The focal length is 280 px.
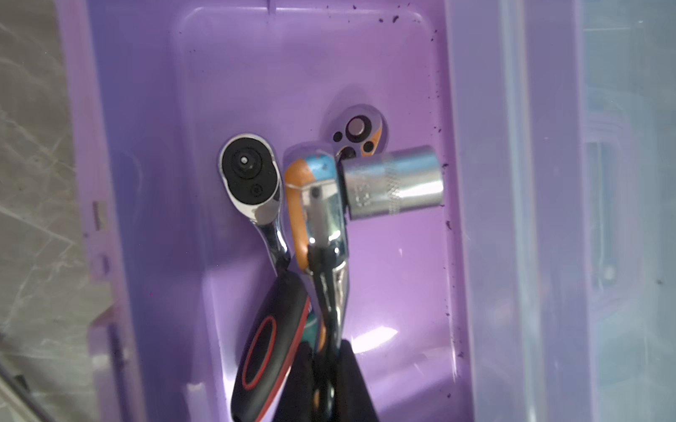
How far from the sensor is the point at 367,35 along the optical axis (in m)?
0.149

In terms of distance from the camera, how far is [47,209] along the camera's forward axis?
12.0cm

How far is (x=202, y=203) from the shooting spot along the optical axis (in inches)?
5.29

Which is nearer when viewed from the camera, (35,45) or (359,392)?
(359,392)

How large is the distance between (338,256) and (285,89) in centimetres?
10.2

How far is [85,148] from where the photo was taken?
0.064 m

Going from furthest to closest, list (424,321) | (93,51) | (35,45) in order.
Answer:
(424,321), (35,45), (93,51)

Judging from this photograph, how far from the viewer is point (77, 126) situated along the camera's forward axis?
6.4 centimetres

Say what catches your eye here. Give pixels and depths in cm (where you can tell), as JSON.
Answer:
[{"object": "chrome socket", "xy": [393, 184]}, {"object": "ratchet wrench", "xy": [324, 206], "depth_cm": 6.7}]

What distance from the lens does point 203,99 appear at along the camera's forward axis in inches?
5.13

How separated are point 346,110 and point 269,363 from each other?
0.390ft

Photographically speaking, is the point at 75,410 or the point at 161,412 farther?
the point at 75,410

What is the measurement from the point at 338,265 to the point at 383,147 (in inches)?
3.38

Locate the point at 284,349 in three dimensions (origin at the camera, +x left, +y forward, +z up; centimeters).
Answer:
(2.4, 12.5, -5.6)

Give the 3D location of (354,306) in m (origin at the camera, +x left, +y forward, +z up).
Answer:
(-0.009, 0.162, -0.050)

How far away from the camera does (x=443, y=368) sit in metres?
0.181

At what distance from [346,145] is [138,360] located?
0.349 ft

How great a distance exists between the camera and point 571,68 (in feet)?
0.319
